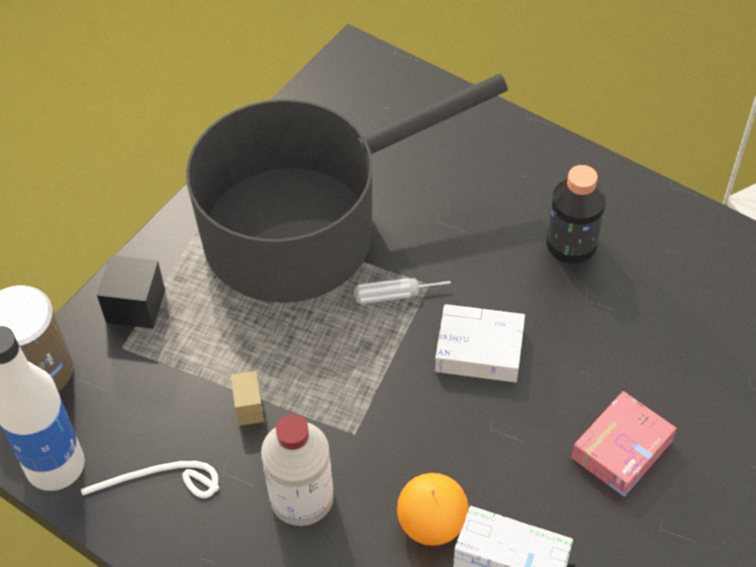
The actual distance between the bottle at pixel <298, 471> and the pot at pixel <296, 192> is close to 0.43 m.
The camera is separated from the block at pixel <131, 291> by 1.40 m.
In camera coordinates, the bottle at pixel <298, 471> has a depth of 1.22 m.
